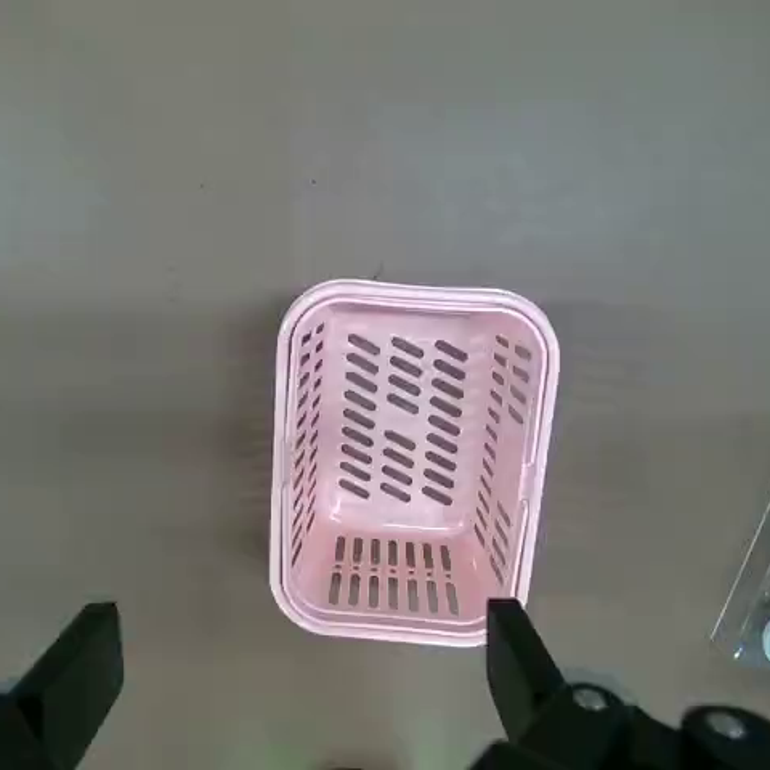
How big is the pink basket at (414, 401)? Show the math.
Real size ≈ 27.1 cm
Edges: (399, 639), (423, 287)
Size in the image = √((423 - 399)² + (639 - 287)²) = 353 px
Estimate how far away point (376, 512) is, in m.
0.62
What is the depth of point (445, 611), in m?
0.51
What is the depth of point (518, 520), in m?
0.47
